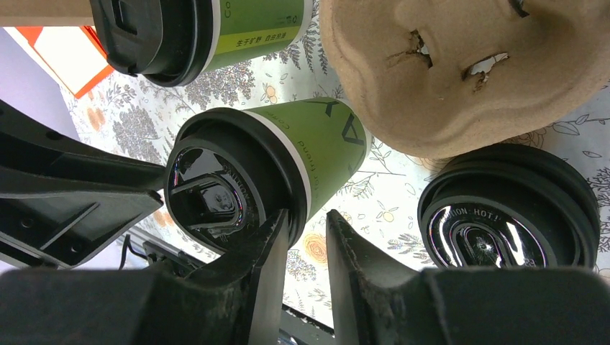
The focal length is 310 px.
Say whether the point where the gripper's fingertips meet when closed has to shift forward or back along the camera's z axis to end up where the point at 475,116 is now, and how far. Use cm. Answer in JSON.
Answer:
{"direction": "back", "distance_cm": 2.0}

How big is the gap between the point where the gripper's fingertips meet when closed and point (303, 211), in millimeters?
6

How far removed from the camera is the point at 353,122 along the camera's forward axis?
0.695 ft

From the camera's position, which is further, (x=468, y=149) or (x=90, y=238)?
(x=90, y=238)

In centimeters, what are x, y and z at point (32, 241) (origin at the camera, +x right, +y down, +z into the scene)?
(-16.6, 3.9, 18.5)

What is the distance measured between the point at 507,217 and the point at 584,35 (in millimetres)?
82

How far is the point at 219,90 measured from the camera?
32.3 cm

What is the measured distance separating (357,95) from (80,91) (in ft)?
1.893

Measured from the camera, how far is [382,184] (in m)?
0.247

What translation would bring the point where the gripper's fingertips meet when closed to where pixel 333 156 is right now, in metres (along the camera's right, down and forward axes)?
(0.015, -0.030, 0.031)

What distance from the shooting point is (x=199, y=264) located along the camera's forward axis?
1.700ft

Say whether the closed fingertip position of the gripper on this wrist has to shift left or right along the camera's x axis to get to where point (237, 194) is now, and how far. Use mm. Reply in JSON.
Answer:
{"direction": "left", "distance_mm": 33}

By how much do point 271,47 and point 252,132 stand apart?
0.317 feet

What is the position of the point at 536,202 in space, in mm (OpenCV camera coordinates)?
(110, 13, 148)

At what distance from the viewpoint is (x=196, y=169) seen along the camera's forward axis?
160mm

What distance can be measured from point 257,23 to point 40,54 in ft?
1.847

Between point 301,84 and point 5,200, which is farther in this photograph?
point 301,84

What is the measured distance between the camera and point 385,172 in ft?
0.791

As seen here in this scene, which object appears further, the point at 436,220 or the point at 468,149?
the point at 436,220

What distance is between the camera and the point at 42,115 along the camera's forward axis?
0.634 m

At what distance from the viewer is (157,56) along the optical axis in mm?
151

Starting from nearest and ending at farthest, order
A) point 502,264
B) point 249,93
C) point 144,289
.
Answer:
point 144,289 < point 502,264 < point 249,93

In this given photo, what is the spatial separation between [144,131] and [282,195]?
0.396 metres

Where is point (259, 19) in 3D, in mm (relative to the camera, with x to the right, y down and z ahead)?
(-29, -92, 181)

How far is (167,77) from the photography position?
0.567 ft

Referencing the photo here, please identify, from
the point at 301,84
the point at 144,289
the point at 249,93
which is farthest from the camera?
the point at 249,93

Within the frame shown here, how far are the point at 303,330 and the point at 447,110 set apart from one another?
34.9 centimetres
